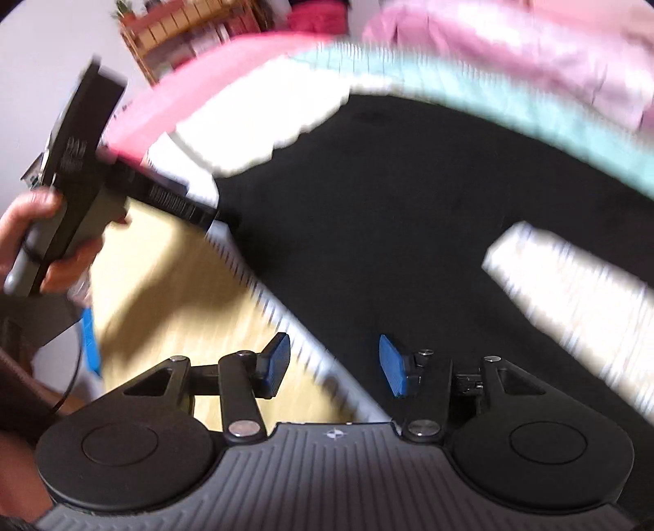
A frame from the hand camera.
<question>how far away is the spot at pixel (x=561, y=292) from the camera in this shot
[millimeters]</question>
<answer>Roughly 181 millimeters from the viewpoint.</answer>
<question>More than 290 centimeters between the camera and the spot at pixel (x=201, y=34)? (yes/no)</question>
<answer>no</answer>
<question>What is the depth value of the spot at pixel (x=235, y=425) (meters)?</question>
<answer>0.057 meters from the camera.</answer>
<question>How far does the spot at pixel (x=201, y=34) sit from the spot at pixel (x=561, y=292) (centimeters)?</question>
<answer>approx 198.6 centimeters</answer>
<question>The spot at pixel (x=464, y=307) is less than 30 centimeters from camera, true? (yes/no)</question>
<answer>yes</answer>
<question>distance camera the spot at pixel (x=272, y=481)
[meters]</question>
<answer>I'd estimate 0.042 meters.</answer>
